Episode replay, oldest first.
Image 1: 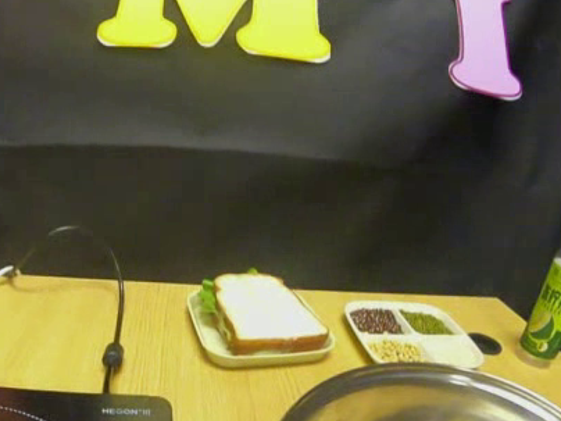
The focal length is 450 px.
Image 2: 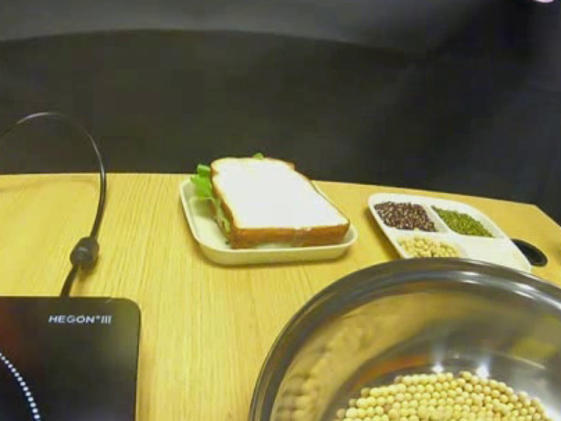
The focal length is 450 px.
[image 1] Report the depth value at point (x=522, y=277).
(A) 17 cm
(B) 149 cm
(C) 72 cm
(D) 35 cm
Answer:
(C) 72 cm
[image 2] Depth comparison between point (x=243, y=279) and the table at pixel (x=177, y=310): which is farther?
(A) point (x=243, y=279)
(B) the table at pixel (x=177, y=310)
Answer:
(A) point (x=243, y=279)
